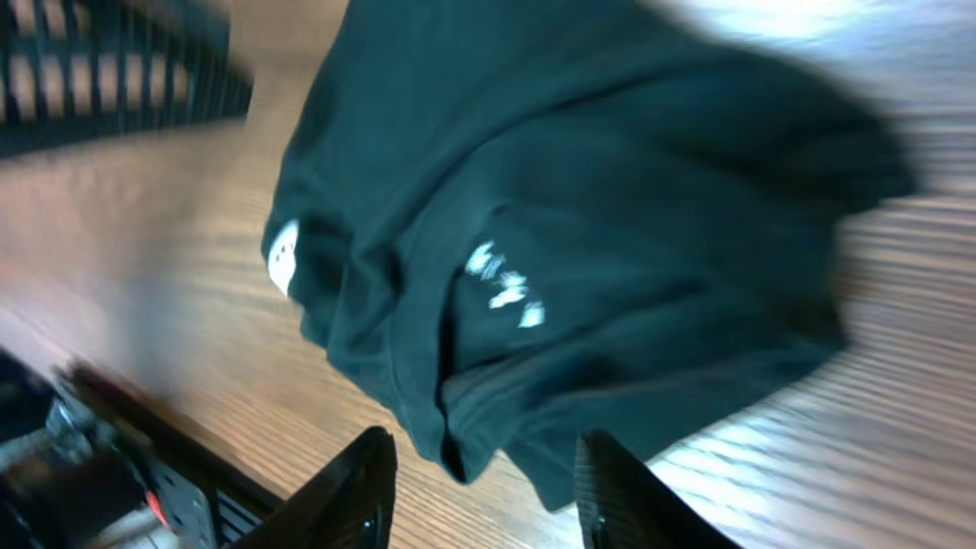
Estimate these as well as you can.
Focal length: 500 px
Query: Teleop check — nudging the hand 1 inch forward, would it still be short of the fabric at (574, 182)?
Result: yep
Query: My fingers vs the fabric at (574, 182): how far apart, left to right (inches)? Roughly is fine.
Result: right: 1
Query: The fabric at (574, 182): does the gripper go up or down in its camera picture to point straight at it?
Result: up
